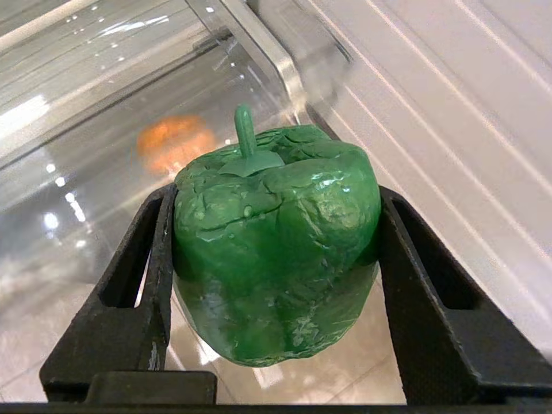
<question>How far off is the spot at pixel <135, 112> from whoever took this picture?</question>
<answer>0.540 meters</answer>
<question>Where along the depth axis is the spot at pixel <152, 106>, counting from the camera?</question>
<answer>0.545 meters</answer>
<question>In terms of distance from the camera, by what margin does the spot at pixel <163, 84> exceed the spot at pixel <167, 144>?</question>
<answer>0.155 meters</answer>
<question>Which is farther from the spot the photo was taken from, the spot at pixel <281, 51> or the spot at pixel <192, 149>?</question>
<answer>the spot at pixel <281, 51></answer>
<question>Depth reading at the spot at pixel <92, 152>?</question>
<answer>0.516 meters</answer>
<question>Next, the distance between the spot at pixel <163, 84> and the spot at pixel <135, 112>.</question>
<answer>0.063 meters</answer>
